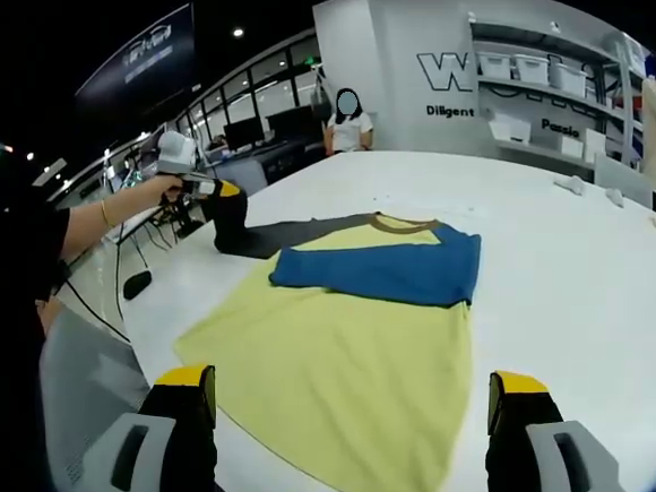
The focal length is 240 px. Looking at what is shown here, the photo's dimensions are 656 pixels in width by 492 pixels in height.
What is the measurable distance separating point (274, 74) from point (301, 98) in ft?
2.59

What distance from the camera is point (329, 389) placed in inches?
7.81

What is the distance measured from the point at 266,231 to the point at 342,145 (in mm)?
1858

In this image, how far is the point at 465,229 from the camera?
384 millimetres

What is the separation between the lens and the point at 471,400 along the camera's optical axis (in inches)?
5.93

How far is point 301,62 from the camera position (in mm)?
2924

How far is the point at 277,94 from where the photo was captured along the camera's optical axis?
3.46m

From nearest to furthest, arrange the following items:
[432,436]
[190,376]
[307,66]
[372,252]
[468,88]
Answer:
1. [190,376]
2. [432,436]
3. [372,252]
4. [468,88]
5. [307,66]

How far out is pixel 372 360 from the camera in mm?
218

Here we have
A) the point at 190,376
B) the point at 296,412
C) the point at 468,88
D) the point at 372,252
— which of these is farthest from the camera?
the point at 468,88

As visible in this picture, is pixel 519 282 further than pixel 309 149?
No

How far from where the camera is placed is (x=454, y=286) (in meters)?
0.27

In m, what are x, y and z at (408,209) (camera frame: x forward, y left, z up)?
(0.487, -0.171, 0.079)

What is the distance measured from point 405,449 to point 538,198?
65.8 cm

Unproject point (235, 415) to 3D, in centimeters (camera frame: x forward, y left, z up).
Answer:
(18.4, 9.8, -16.8)

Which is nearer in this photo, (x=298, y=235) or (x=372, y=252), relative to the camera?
(x=372, y=252)

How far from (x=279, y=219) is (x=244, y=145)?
2.62 metres

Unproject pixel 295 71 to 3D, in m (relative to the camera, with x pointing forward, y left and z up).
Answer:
(3.060, 0.574, 2.790)

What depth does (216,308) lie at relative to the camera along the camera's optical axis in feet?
1.10

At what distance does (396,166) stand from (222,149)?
2550 mm

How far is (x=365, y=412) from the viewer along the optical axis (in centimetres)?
17.1

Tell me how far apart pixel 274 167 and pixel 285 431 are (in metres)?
2.30

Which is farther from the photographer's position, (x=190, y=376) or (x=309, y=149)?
(x=309, y=149)
